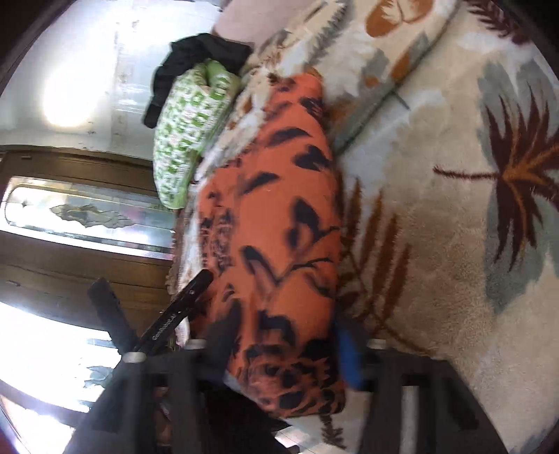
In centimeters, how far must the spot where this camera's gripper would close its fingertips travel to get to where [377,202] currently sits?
9.3

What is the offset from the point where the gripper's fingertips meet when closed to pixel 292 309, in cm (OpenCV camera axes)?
(0.3, -0.5, -2.4)

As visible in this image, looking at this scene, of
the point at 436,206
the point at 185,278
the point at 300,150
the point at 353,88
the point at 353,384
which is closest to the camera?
the point at 353,384

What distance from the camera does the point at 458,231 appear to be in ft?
0.287

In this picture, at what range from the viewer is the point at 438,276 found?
9.4 cm

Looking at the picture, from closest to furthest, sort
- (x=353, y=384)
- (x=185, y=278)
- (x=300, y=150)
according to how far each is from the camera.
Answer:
(x=353, y=384), (x=300, y=150), (x=185, y=278)

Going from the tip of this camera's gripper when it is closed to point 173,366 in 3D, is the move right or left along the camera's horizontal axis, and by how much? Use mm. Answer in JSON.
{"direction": "left", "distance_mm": 44}

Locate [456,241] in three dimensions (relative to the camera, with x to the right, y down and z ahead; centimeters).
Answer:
(9.3, -0.2, 8.8)

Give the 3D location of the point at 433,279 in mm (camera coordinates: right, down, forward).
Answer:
(83, 18, 96)

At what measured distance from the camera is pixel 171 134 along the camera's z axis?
0.489m

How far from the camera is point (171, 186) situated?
0.615 meters

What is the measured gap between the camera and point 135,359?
0.067m

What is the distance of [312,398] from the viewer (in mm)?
99

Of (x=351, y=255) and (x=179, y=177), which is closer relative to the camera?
(x=351, y=255)

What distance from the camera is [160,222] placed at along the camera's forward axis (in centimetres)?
107.3

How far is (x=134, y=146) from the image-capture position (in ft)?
3.247

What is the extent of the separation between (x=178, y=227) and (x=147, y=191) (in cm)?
53.3

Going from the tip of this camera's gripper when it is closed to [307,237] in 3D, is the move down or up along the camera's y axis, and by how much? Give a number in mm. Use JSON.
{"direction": "up", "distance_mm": 41}

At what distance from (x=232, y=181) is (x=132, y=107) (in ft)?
3.526

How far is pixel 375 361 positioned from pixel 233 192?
21.3cm

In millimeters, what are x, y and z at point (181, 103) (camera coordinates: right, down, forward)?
(-268, -373, 426)

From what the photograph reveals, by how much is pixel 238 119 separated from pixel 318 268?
0.437 m

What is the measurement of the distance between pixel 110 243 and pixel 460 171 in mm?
1268

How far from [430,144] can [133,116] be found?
1.291 m

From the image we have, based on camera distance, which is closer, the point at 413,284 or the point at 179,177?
the point at 413,284

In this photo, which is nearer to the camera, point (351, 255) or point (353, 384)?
point (353, 384)

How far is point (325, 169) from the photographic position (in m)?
0.132
